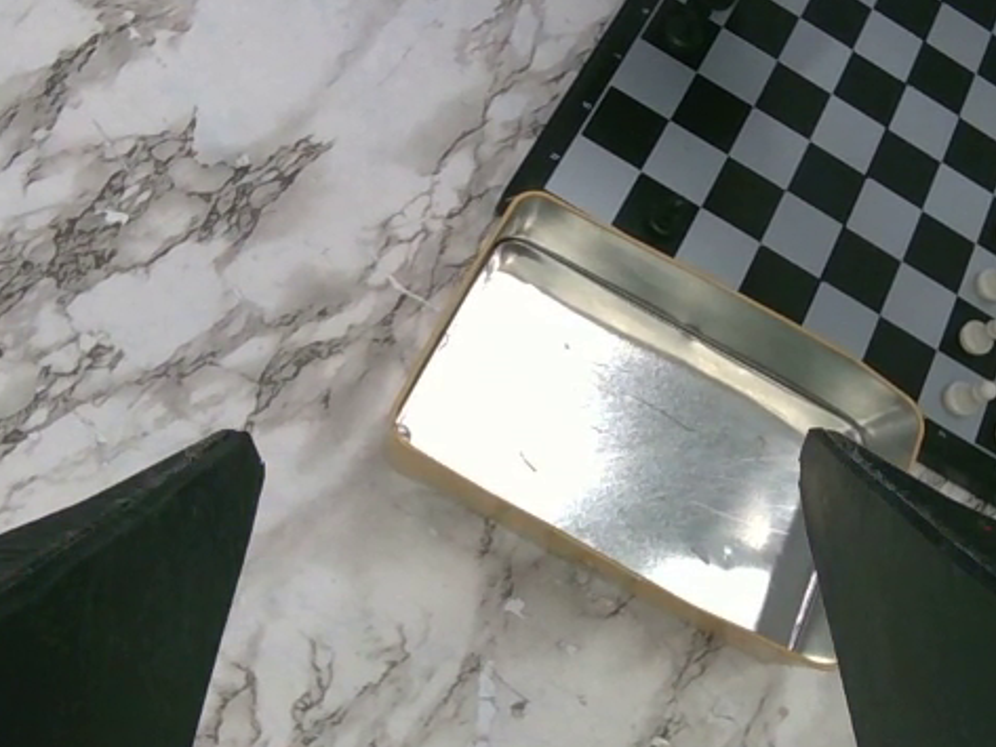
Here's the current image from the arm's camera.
Check whether the board at (x=849, y=95) sits less than 20 centimeters away from the jaw tips. Format: JSON
Answer:
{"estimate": false}
